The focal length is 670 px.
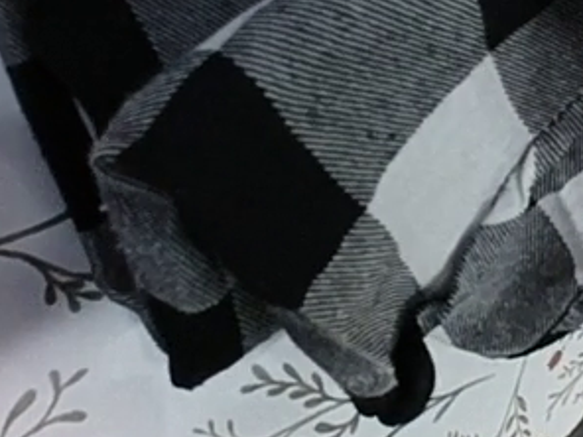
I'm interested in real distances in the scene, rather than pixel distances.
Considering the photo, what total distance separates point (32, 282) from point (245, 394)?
61mm

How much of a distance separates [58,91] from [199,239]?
0.054 metres

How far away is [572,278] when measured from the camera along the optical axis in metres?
0.150

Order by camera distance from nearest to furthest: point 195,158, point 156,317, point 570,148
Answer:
point 195,158
point 156,317
point 570,148

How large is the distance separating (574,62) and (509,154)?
2.3 centimetres

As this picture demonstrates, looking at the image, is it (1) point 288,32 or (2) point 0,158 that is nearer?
(1) point 288,32

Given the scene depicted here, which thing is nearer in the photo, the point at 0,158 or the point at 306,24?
the point at 306,24

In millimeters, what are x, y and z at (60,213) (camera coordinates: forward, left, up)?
(140, 50, 0)

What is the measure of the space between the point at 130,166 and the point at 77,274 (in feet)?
0.219

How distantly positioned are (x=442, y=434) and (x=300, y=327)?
0.386 ft

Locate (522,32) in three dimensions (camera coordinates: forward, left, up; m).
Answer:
(0.115, -0.043, 0.034)

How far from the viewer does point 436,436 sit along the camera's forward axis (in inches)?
8.03

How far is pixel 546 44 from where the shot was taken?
4.71 inches

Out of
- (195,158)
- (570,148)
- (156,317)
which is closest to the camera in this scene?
(195,158)

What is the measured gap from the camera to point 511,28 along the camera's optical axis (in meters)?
0.114

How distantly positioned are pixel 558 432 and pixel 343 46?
200mm

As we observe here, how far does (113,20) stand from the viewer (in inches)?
4.59

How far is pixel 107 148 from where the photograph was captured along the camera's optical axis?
0.279ft

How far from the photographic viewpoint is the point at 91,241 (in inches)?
5.39

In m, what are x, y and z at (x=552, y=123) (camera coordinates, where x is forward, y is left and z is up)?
(0.132, -0.054, 0.019)

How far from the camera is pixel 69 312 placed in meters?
0.144

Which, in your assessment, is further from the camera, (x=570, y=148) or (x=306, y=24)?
(x=570, y=148)

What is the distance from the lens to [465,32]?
4.32 inches
